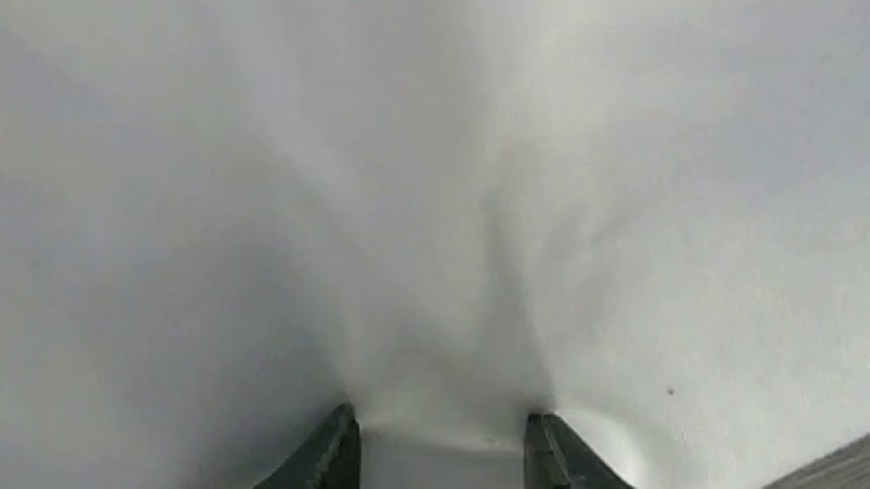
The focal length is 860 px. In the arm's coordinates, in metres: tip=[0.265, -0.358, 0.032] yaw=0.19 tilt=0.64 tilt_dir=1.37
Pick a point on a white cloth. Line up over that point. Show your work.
White cloth: at (715, 126)
Where the gripper would land: (431, 404)
Gap right in the image ≈ 0.051 m
Gap up in the image ≈ 0.050 m
Image right, in the arm's axes = (cos(yaw), sin(yaw)) = (cos(0.19), sin(0.19)) = (0.982, 0.189)
Image up, in the arm's axes = (-sin(yaw), cos(yaw)) = (-0.189, 0.982)
Move = gap right × image right + gap up × image up = 0.051 × (0.982, 0.189) + 0.050 × (-0.189, 0.982) = (0.041, 0.059) m
Goal = tip + move = (0.265, -0.358) + (0.041, 0.059) = (0.306, -0.299) m
Length of the move = √(0.041² + 0.059²) = 0.072 m
Lined up before the move (within 0.02 m)? 0.072 ≥ 0.02, so no
